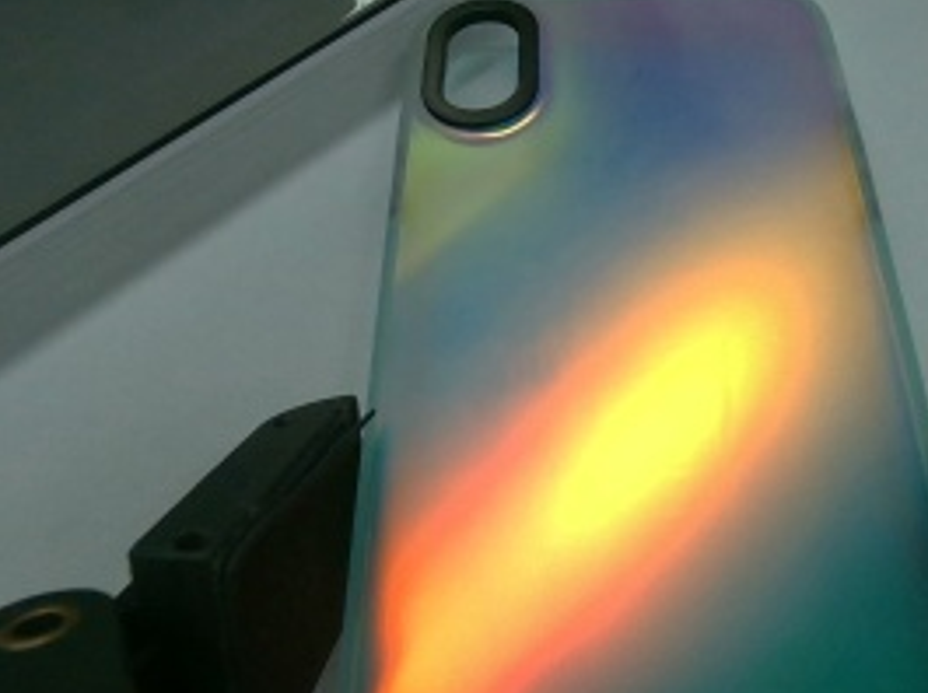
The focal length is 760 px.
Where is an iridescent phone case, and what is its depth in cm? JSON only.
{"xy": [656, 621], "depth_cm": 8.0}
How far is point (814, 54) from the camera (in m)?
0.123
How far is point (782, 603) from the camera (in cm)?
8.0
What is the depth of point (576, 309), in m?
0.096
